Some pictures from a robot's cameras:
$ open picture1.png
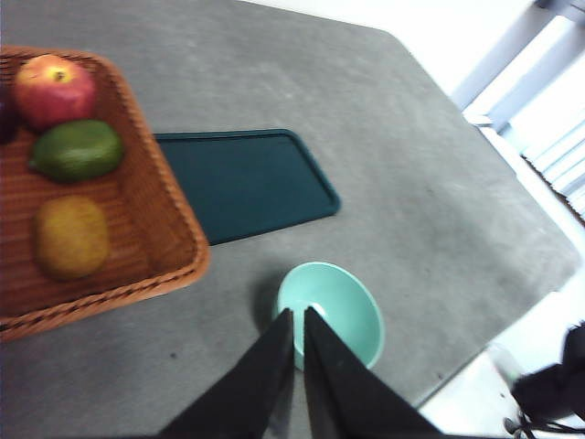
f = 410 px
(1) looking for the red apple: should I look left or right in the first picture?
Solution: left
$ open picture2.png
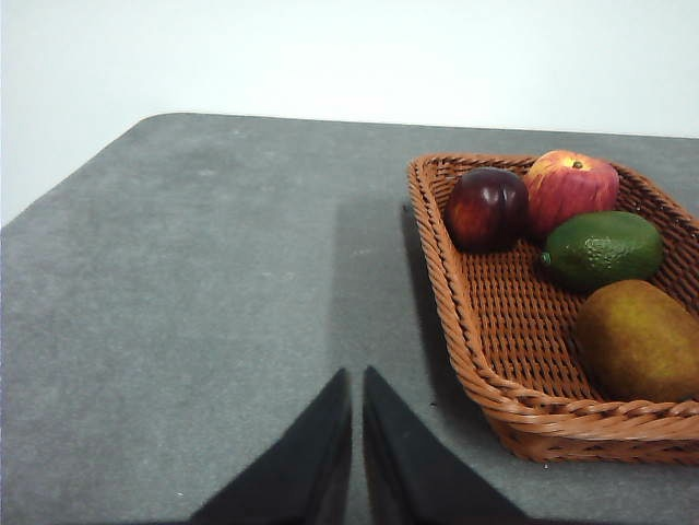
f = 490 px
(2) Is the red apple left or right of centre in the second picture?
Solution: right
